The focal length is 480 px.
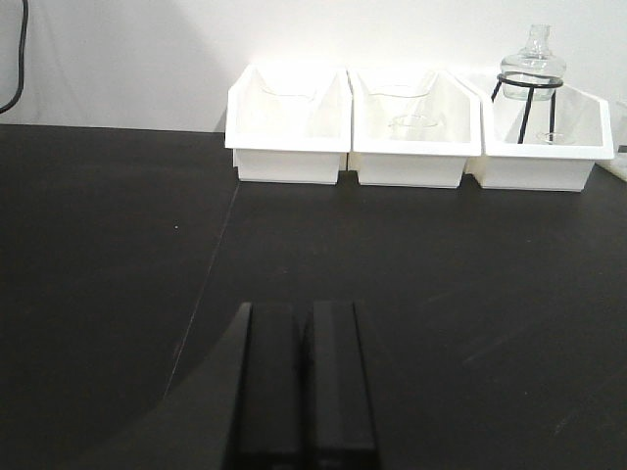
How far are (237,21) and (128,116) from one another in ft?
0.79

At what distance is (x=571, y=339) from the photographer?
1.227ft

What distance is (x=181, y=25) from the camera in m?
0.74

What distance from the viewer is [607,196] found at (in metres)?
0.62

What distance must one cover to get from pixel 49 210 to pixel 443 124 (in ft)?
1.68

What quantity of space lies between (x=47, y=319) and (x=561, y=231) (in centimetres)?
50.8

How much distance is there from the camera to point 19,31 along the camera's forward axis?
736 mm

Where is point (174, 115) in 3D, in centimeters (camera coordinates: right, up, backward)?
(-21.1, 16.4, -80.9)

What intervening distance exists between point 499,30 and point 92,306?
681 millimetres

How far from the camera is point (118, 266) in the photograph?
44.4 centimetres

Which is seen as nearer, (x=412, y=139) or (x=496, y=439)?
(x=496, y=439)

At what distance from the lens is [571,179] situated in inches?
24.39

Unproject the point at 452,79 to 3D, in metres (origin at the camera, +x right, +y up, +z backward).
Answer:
(0.215, 0.192, -0.697)

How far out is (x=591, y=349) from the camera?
36.5cm

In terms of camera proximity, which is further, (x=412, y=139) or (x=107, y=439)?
(x=412, y=139)

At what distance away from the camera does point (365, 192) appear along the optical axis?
0.61m

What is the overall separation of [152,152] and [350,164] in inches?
11.65

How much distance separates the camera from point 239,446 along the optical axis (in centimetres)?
7.3

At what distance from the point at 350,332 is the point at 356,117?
1.704ft

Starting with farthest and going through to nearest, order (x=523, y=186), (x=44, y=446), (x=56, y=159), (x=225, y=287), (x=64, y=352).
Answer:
(x=56, y=159) → (x=523, y=186) → (x=225, y=287) → (x=64, y=352) → (x=44, y=446)

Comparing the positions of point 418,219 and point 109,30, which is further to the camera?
point 109,30

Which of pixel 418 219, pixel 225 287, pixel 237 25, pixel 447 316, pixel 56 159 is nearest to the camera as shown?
pixel 447 316

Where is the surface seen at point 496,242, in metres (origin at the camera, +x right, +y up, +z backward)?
(0.203, -0.030, -0.507)
